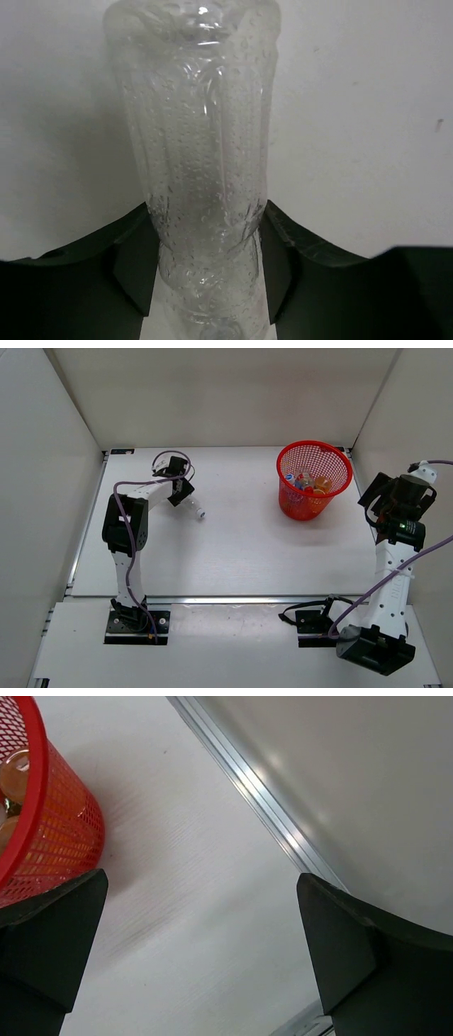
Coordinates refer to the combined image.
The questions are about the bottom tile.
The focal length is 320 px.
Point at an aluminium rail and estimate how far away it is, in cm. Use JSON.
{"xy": [280, 828], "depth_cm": 43.1}
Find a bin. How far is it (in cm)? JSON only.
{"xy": [51, 832], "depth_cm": 27.8}
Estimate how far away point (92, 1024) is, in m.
0.40
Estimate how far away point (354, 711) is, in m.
0.41
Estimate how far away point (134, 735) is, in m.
0.46
